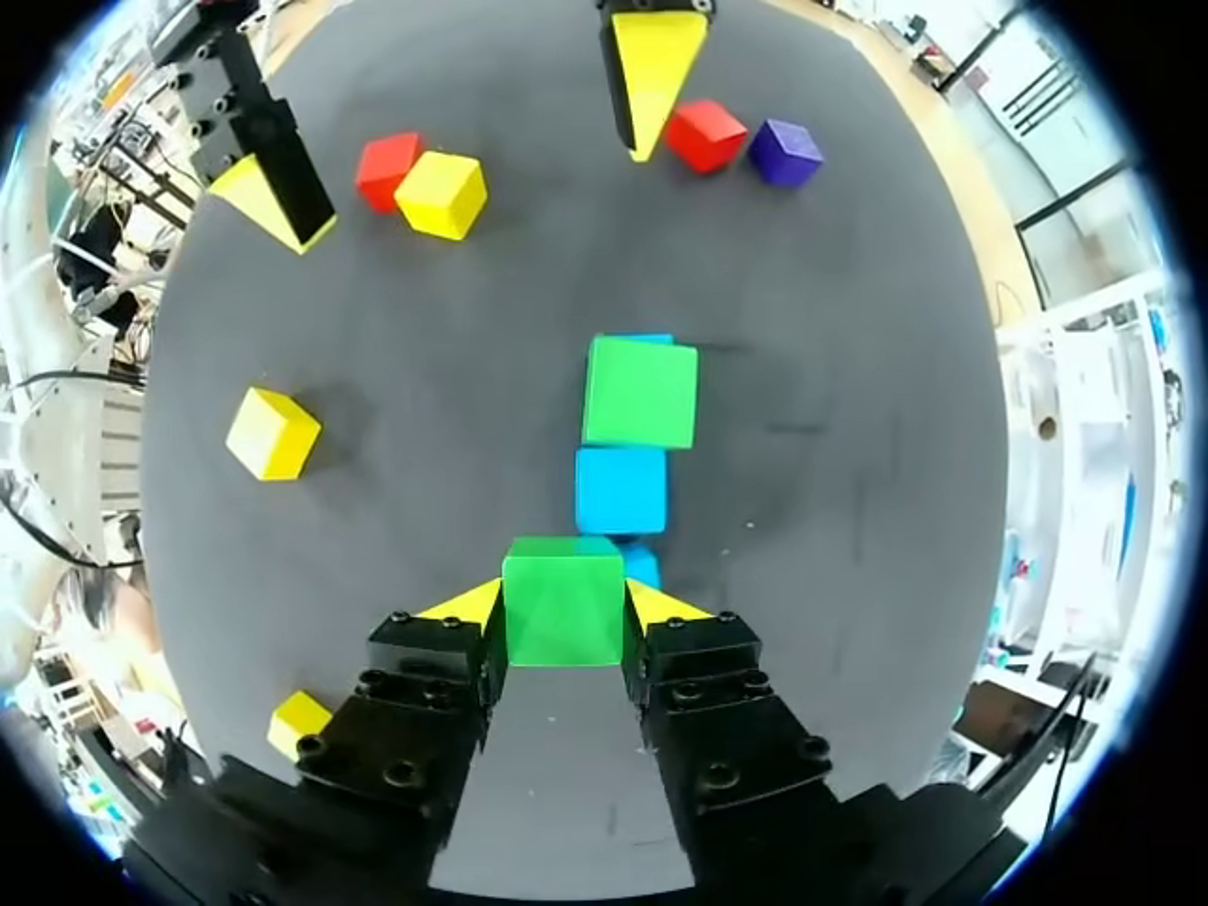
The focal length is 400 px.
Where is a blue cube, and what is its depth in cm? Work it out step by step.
Location: (618, 480)
Opposite edges: (576, 491), (667, 491)
Apparent span = 667 - 576 = 91 px
Physical span: about 3.2 cm
Distance from the camera = focal length * physical span / apparent span = 400 * 3.2 / 91 = 14.1 cm
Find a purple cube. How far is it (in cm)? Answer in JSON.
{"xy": [786, 155], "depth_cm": 15.5}
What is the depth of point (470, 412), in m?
0.166
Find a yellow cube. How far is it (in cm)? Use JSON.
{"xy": [442, 193], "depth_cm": 14.0}
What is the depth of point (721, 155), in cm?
16.8
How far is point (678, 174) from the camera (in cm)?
17.9
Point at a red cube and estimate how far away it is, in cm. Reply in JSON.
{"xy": [387, 159], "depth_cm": 14.2}
